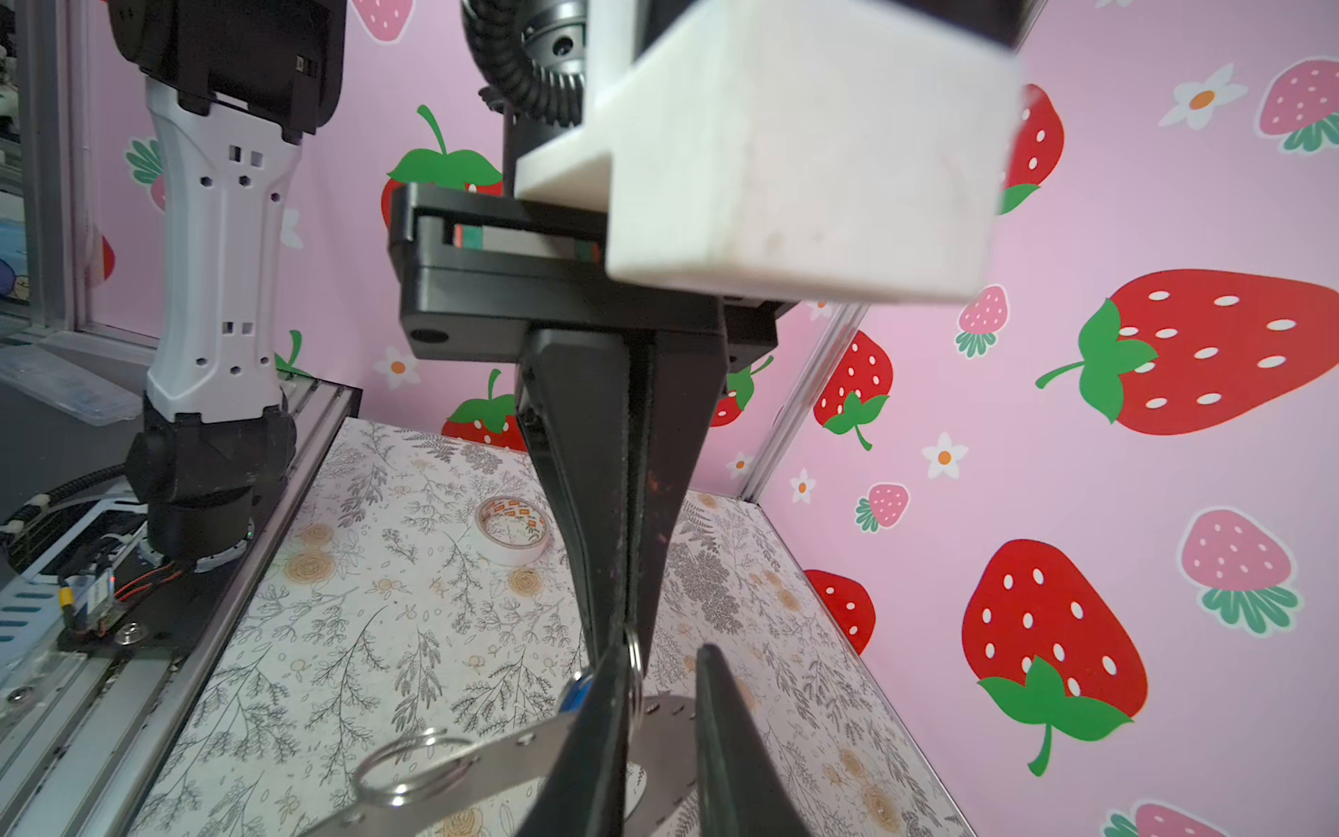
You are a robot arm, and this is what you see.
Camera-to-tape roll at (509, 536) range (mm)? -> 571 mm
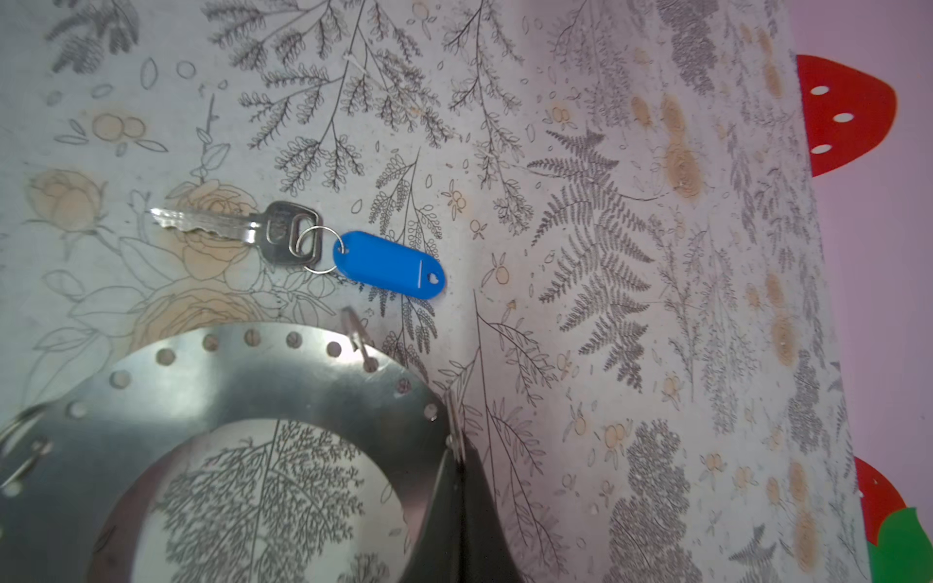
Camera-to-bright blue oblong plastic tag at (377, 262) range (mm)? -> 136 mm
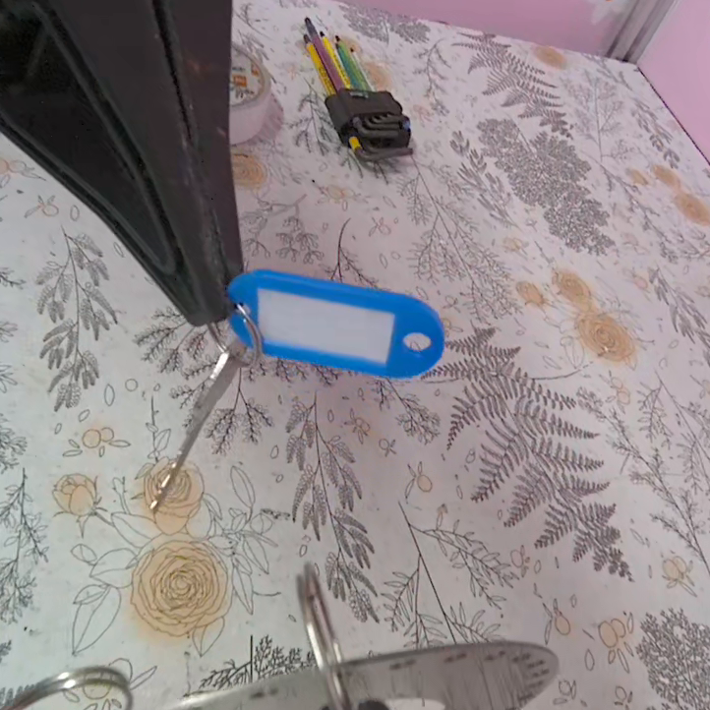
Camera-to-bright blue oblong plastic tag at (329, 324) range (mm)? -> 141 mm
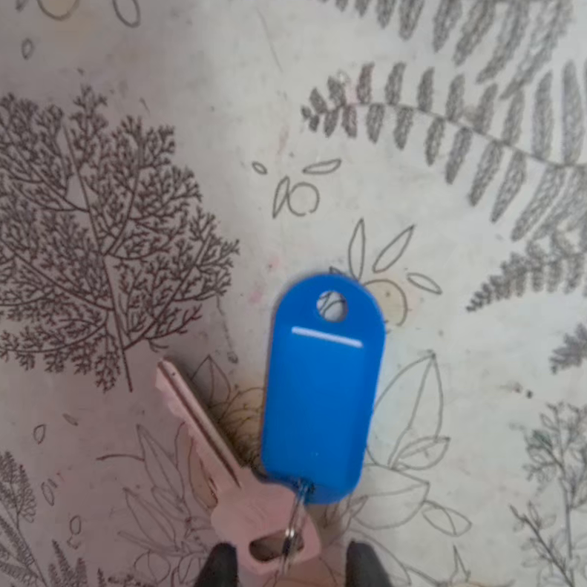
Camera-to-bright blue oblong plastic tag at (323, 368) range (mm)? -> 99 mm
